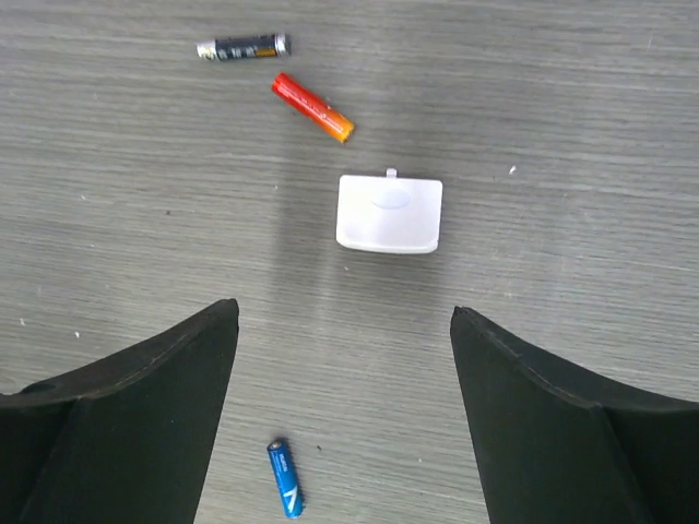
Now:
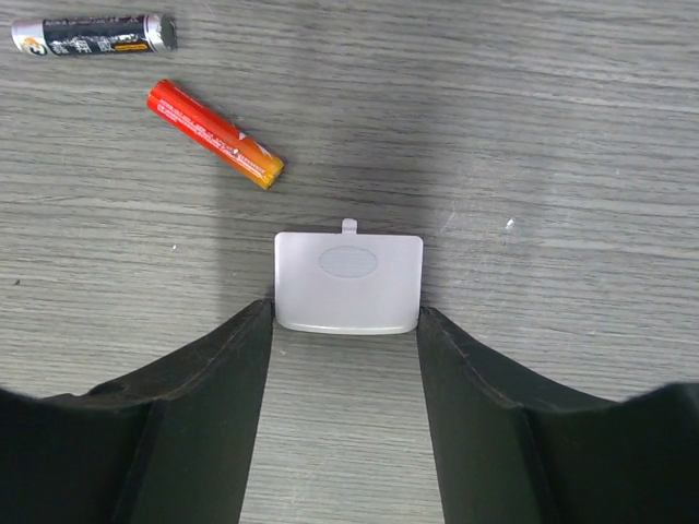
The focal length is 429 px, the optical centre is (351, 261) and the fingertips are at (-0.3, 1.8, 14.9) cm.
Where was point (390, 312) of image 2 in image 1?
[418, 235]
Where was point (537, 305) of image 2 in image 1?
[536, 233]
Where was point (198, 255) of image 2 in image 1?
[291, 193]
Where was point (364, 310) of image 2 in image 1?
[400, 233]
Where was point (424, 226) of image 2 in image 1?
[450, 172]
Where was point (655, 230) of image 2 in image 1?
[622, 175]
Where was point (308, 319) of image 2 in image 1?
[360, 240]
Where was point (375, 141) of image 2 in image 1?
[416, 112]
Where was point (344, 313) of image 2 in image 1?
[385, 235]
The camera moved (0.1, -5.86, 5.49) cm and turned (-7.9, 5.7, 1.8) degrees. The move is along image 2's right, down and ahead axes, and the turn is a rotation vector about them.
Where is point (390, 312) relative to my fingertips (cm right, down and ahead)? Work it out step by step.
In image 1: (418, 235)
Lens distortion: small
With the camera's turn undone = (418, 235) rotated by (7.9, -5.7, -1.8) degrees = (374, 174)
Shift in y = 174 − 312 = -138 px
Pixels from centre = 174 − 261 = -87 px
Depth = (focal length × move down − pixels from centre × move ahead) / shift = (429 × (-5.86) − (-87) × 5.49) / (-138) = (-2513.94 − (-477.63)) / (-138) = -2036.31 / (-138) = 14.8 cm
Right of the camera = (x − centre x) × depth / focal length = (390 − 351) × 14.8 / 429 = 1.3 cm
Down from the camera = (y − centre y) × depth / focal length = (312 − 261) × 14.8 / 429 = 1.8 cm
Offset = (right, down, depth) − fingertips = (1.3, 1.8, 14.8) − (-0.3, 1.8, 14.9) = (1.6, 0.0, -0.1) cm
Would the fingertips close on that exact spot? yes
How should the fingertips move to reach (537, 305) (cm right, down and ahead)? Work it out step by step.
In image 1: (536, 233)
Lens distortion: small
With the camera's turn undone = (536, 233) rotated by (7.9, -5.7, -1.8) degrees = (488, 170)
Shift in y = 170 − 305 = -135 px
Pixels from centre = 170 − 261 = -91 px
Depth = (focal length × move down − pixels from centre × move ahead) / shift = (429 × (-5.86) − (-91) × 5.49) / (-135) = (-2513.94 − (-499.59)) / (-135) = -2014.35 / (-135) = 14.9 cm
Right of the camera = (x − centre x) × depth / focal length = (537 − 351) × 14.9 / 429 = 6.5 cm
Down from the camera = (y − centre y) × depth / focal length = (305 − 261) × 14.9 / 429 = 1.5 cm
Offset = (right, down, depth) − fingertips = (6.5, 1.5, 14.9) − (-0.3, 1.8, 14.9) = (6.8, -0.3, 0.0) cm
Would the fingertips close on that exact spot? no
